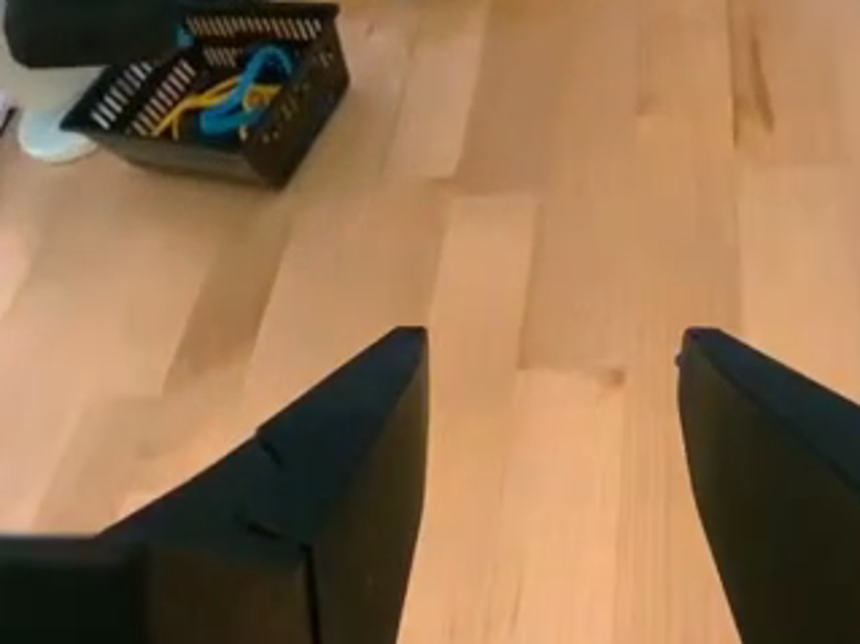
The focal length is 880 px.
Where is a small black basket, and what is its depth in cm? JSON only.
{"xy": [119, 111], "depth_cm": 55.0}
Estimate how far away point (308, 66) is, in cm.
49.1
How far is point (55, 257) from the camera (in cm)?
53.6
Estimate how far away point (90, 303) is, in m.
0.499
